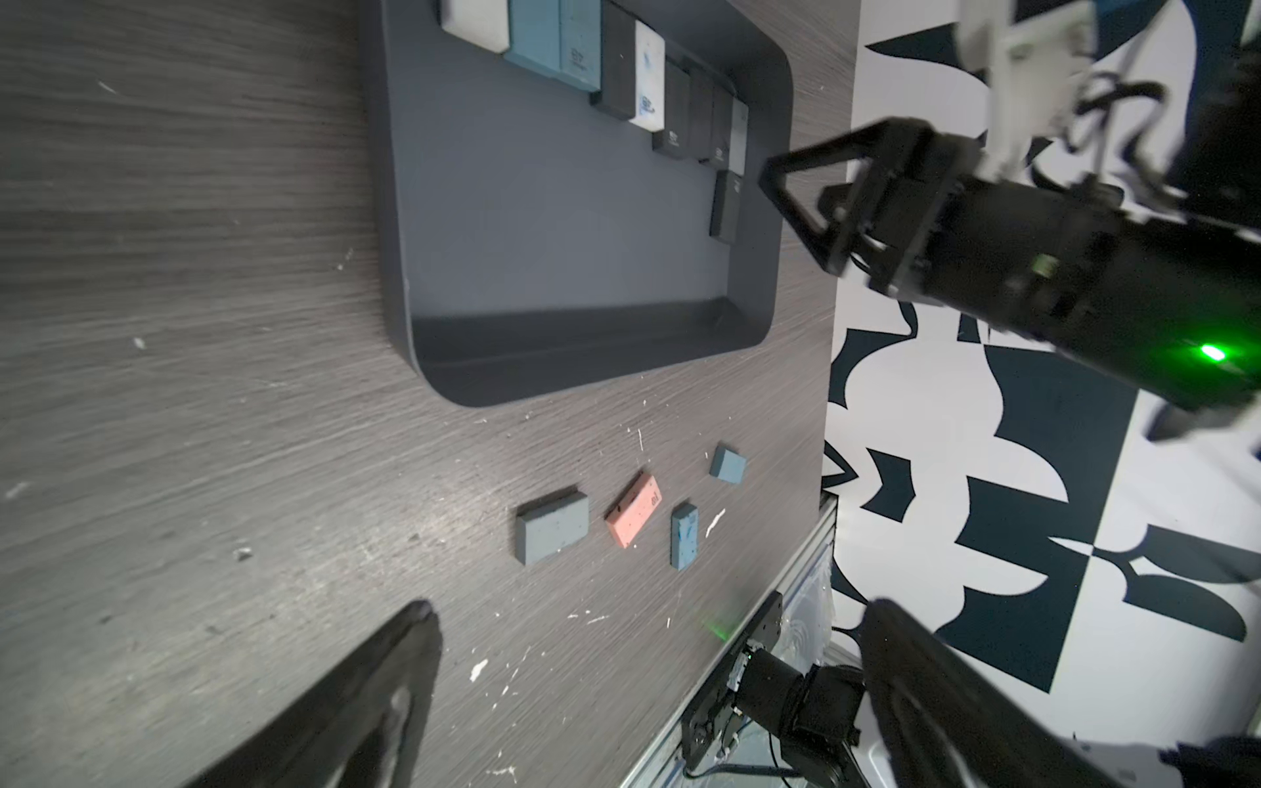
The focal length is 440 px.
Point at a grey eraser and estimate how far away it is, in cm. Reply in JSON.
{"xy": [553, 526], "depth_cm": 25.0}
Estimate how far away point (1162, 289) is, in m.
0.15
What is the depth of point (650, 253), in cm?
28.4
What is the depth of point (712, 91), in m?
0.29
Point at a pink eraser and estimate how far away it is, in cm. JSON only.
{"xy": [641, 499], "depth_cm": 30.8}
